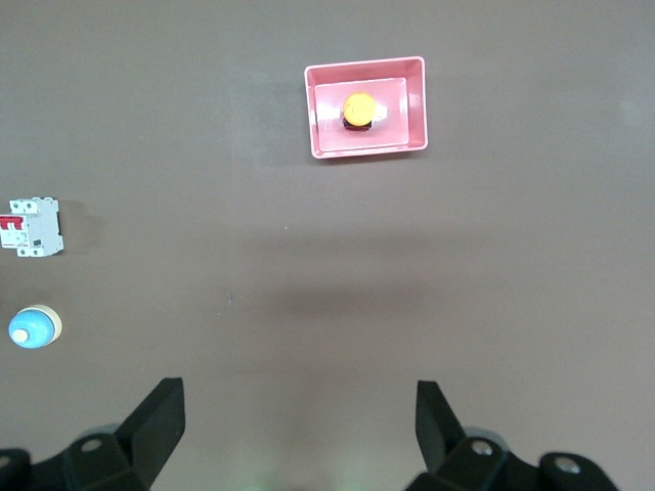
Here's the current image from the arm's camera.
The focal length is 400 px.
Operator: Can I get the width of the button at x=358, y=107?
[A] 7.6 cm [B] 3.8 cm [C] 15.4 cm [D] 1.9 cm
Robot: [B]
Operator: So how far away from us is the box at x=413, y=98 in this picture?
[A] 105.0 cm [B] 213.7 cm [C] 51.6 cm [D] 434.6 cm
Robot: [C]
